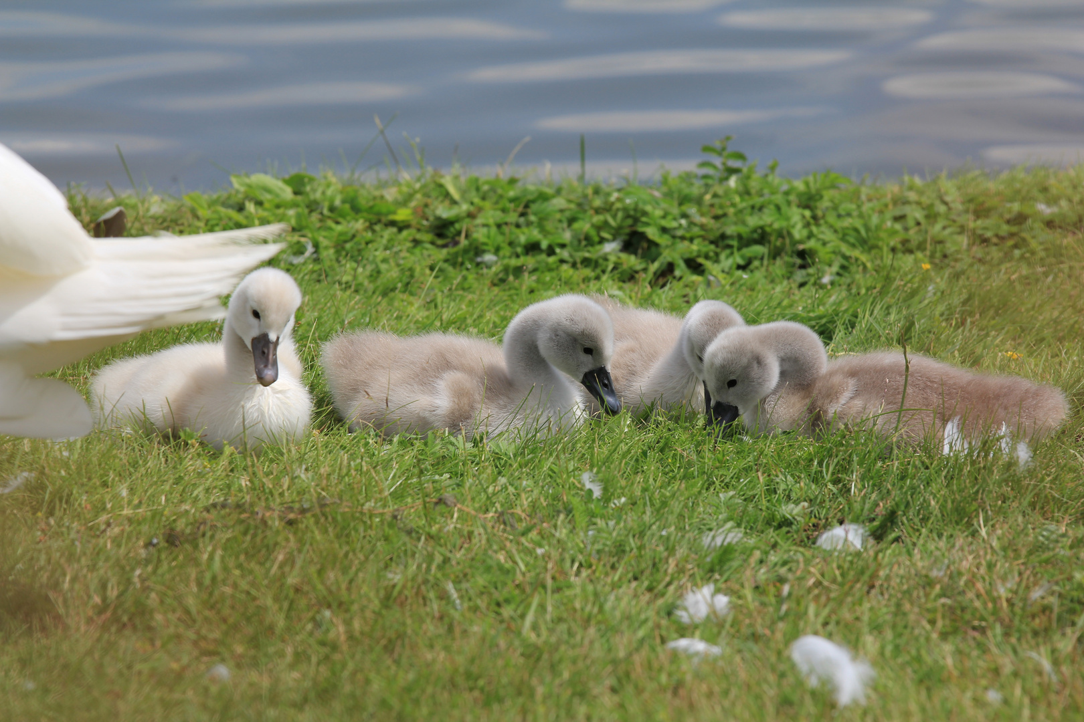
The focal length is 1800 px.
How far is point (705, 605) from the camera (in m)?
4.852
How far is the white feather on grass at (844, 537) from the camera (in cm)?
553.9
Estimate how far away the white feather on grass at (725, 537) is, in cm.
546.9
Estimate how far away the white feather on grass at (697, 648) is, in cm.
444.1
